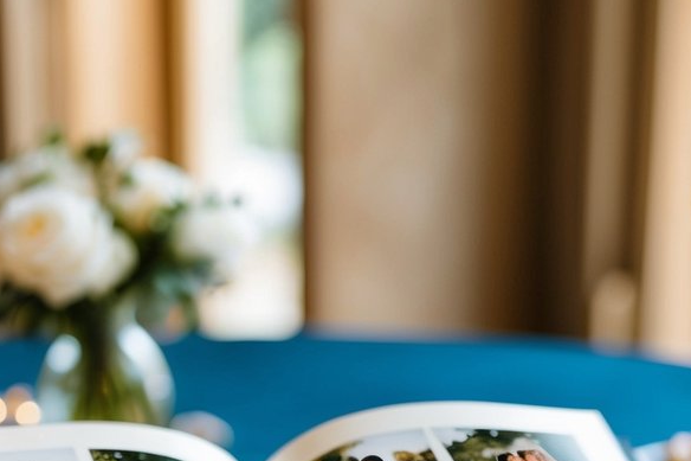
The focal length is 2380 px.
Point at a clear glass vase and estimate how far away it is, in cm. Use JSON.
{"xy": [105, 372], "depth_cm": 168.0}
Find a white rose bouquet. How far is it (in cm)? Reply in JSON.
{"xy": [81, 237], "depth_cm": 160.0}
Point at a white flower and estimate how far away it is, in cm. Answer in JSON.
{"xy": [60, 245], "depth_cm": 159.5}
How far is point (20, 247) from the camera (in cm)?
160.0
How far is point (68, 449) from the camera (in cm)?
127.0
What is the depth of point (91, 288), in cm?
162.5
